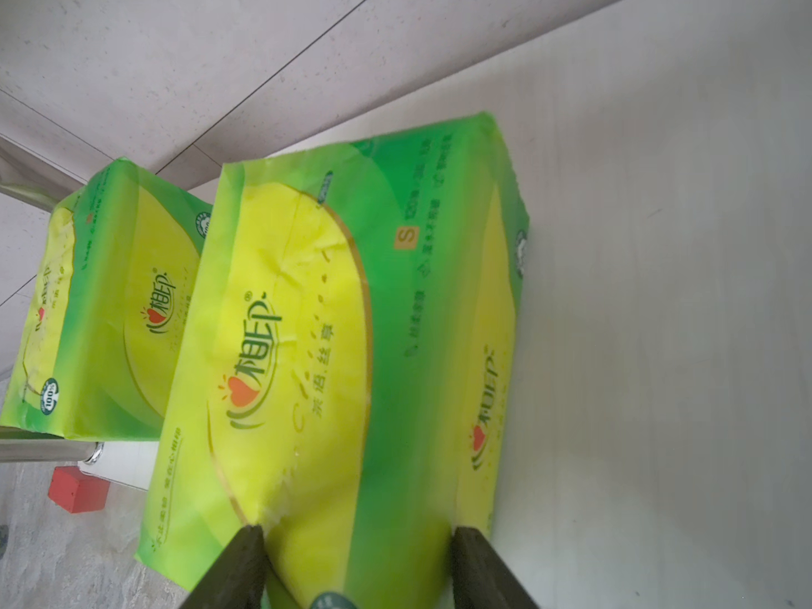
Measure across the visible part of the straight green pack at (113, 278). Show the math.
Physical size: about 13.2 cm
Edges: (77, 438), (139, 167)
Size in the image = sqrt((139 - 77)^2 + (438 - 167)^2) = 278 px
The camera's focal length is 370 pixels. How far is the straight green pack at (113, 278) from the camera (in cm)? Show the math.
Distance = focal length * physical size / size in the image = 370 * 13.2 / 278 = 17.6 cm
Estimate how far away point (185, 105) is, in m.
0.265
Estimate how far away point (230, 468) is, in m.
0.099
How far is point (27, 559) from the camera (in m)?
0.445
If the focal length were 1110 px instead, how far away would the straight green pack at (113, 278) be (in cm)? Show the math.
Distance = focal length * physical size / size in the image = 1110 * 13.2 / 278 = 52.7 cm
